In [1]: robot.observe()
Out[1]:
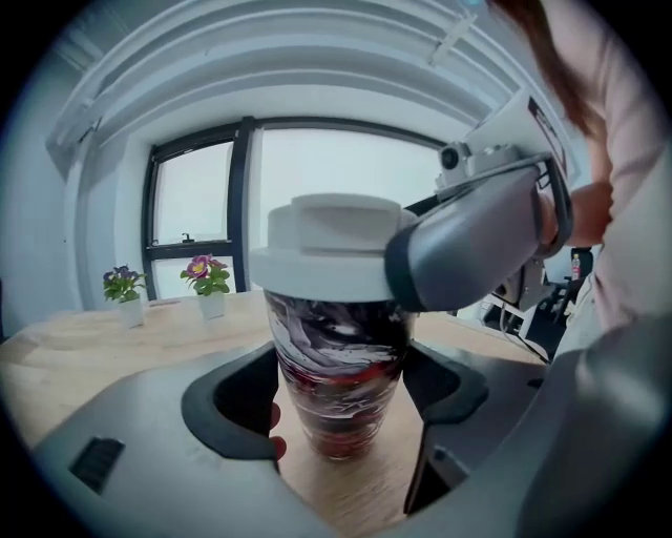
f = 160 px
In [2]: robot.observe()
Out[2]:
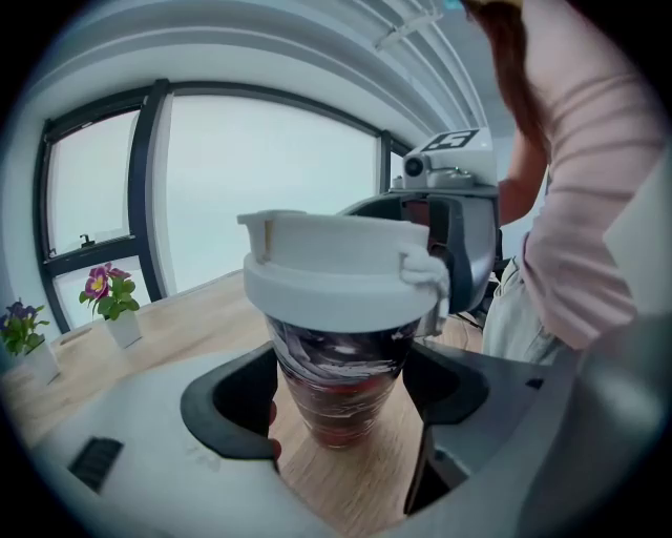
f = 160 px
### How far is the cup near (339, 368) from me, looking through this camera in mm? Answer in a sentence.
Measured from the camera, the cup near (339, 368) is 66 mm away.

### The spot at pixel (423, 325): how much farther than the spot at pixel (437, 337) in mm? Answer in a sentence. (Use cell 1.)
Behind the spot at pixel (437, 337), at a greater camera distance, sits the spot at pixel (423, 325), by 52 mm.

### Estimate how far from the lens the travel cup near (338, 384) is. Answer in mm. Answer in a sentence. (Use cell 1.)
Looking through the camera, the travel cup near (338, 384) is about 72 mm away.

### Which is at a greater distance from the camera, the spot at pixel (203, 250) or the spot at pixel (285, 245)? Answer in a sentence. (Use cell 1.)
Between the spot at pixel (203, 250) and the spot at pixel (285, 245), the object deeper in the scene is the spot at pixel (203, 250).

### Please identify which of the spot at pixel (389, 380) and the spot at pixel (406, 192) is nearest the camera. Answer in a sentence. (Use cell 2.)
Weighing the spot at pixel (389, 380) against the spot at pixel (406, 192) for camera distance, the nearer is the spot at pixel (389, 380).

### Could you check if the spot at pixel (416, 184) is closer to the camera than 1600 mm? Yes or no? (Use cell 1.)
Yes

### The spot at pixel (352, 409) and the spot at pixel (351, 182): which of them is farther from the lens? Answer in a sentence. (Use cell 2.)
Comparing the spot at pixel (352, 409) with the spot at pixel (351, 182), the object at greater depth is the spot at pixel (351, 182).

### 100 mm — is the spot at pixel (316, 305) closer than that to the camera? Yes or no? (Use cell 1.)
Yes

